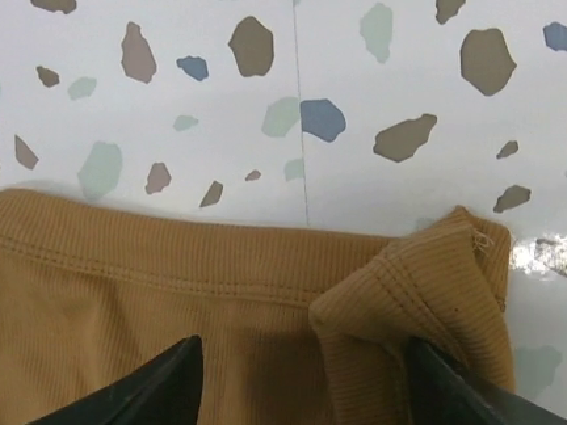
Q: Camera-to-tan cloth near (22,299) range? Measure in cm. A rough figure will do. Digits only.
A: 18
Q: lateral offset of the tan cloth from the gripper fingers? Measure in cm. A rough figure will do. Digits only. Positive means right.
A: -10
